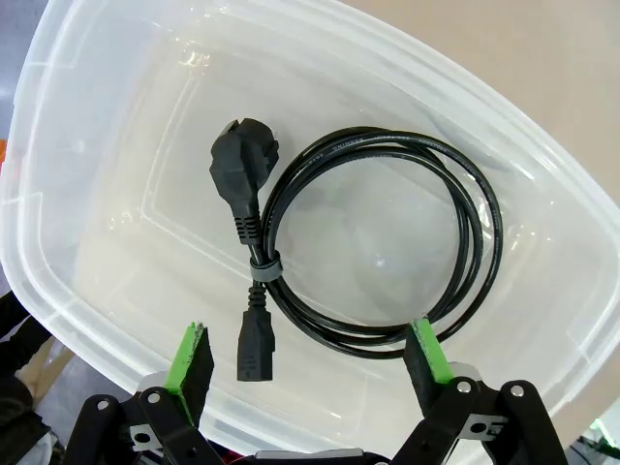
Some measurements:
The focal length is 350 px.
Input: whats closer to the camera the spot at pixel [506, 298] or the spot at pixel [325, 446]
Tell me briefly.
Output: The spot at pixel [325, 446], I think.
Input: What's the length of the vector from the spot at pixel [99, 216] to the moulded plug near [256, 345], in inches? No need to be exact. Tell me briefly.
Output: About 6 in, straight-line.
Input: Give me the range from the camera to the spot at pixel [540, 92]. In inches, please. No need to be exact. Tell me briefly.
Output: 8 in from the camera.
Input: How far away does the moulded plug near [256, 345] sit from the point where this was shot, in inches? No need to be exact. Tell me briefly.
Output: Depth: 8 in.
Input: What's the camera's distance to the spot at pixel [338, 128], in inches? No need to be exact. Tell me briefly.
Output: Around 9 in.
